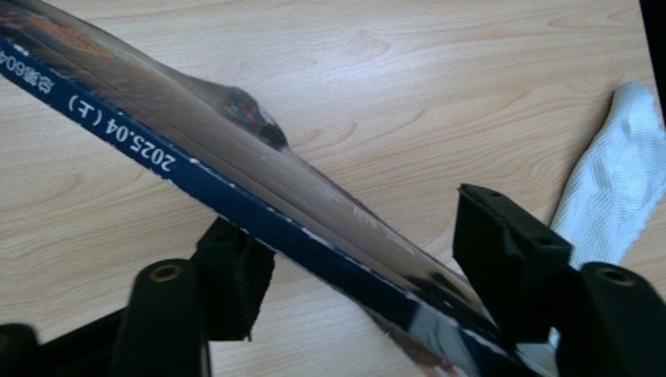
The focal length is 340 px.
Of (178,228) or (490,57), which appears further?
(490,57)

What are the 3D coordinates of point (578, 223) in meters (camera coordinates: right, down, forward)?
(0.236, 0.034, 0.323)

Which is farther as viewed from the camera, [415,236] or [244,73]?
[415,236]

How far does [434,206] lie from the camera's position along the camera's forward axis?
0.300m

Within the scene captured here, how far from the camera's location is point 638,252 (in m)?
0.350

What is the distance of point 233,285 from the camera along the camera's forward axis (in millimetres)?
70

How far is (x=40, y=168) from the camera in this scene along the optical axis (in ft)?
0.770

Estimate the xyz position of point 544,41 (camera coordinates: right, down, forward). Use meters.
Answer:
(0.209, -0.144, 0.331)

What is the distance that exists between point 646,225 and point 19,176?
1.835ft

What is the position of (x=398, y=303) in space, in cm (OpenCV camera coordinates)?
(1.3, 2.2, 6.4)

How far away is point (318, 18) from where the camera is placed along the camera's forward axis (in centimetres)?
28.1

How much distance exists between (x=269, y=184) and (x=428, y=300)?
41mm

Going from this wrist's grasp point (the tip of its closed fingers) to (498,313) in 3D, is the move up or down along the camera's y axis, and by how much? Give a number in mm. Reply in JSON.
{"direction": "down", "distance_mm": 23}

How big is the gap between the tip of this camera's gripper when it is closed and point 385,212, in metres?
0.181

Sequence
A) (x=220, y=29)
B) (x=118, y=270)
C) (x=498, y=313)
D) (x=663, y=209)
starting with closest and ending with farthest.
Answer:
(x=498, y=313), (x=118, y=270), (x=220, y=29), (x=663, y=209)

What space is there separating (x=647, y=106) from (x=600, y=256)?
0.159 metres

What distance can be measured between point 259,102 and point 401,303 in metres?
0.234

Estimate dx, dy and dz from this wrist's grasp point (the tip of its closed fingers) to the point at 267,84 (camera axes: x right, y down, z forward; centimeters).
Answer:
(-6.2, -9.0, 15.8)

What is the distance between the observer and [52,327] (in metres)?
0.234

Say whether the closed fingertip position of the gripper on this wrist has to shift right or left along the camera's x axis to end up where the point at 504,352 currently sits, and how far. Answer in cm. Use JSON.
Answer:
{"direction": "right", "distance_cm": 2.4}

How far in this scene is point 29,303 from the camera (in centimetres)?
23.1

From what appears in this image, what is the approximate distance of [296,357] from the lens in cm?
27.0

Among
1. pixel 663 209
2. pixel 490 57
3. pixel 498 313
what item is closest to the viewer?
pixel 498 313

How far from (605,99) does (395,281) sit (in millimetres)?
404

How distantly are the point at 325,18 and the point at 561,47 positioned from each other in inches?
9.44

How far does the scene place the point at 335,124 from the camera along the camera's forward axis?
0.282 m

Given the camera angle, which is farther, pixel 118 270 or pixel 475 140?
pixel 475 140
